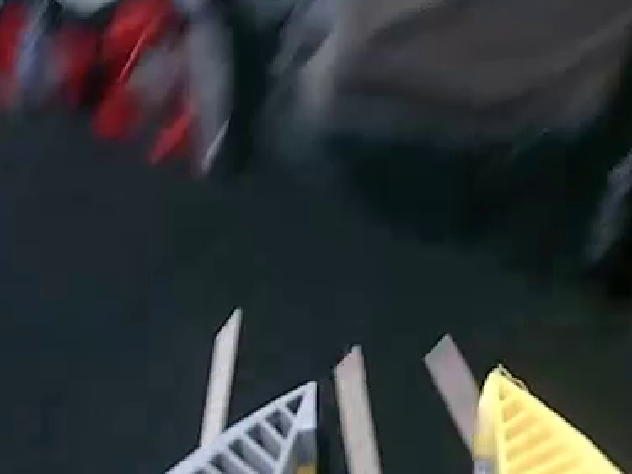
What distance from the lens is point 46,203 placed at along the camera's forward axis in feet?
1.630

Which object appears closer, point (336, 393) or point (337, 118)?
point (336, 393)

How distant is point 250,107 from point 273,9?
4.18 inches

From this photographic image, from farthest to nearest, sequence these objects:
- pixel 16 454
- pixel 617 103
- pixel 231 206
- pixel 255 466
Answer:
pixel 617 103, pixel 231 206, pixel 16 454, pixel 255 466

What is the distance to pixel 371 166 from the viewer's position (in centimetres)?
75.9

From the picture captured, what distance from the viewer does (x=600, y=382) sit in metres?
0.414

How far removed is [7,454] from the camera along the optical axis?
362 mm

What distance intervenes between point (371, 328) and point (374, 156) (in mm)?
348

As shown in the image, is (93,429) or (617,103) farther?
(617,103)

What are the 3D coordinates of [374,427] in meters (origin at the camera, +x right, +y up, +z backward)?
(0.030, -0.096, -0.384)

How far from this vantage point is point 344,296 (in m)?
0.448

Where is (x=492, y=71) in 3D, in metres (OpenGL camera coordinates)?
(0.157, 0.147, -0.676)

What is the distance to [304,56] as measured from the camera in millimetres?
756

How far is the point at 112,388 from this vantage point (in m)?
0.393

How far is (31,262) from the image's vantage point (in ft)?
1.494

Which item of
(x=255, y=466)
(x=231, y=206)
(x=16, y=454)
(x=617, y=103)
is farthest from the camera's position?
(x=617, y=103)

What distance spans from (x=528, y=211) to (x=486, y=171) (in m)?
0.070

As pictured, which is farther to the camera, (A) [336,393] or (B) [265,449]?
(A) [336,393]

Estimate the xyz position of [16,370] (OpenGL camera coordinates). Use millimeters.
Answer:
(-151, -67, -398)

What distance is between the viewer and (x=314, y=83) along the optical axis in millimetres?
746

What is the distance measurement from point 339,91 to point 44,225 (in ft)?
1.112

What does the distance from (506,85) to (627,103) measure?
0.109m

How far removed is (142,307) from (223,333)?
0.049m
